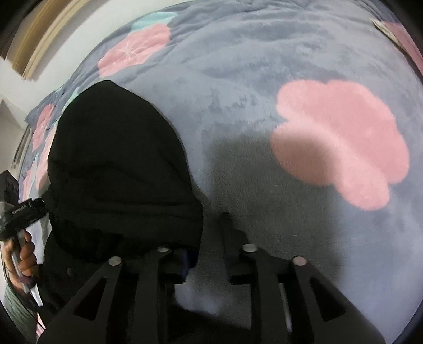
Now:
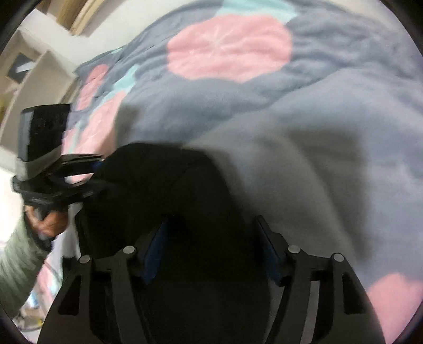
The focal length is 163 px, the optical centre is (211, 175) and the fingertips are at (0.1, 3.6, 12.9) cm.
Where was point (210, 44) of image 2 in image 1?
[124, 53]
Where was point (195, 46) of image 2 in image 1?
[116, 58]
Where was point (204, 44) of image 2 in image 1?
[121, 54]
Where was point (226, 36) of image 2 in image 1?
[133, 45]
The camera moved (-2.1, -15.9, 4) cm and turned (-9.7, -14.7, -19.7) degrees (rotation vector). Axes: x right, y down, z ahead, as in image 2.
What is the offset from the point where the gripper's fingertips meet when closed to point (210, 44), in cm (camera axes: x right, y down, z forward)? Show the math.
In image 1: (124, 53)
Lens distortion: too large to triangulate
Depth ≈ 18.6 cm
Right of the camera ≈ -0.1 cm
Down from the camera ≈ -19.6 cm
Offset = (right, down, depth) − fingertips = (-0.1, -19.6, 18.6) − (0.1, 3.6, 12.9) = (-0.2, -23.2, 5.7) cm
Is that point where the fingertips would close? no
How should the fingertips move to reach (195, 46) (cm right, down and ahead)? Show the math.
In image 1: (116, 58)
Lens distortion: too large to triangulate
Depth ≈ 19.8 cm
Right of the camera ≈ -2.4 cm
Down from the camera ≈ -20.4 cm
Offset = (right, down, depth) − fingertips = (-2.4, -20.4, 19.8) − (0.1, 3.6, 12.9) = (-2.5, -24.0, 6.9) cm
Is that point where the fingertips would close? no
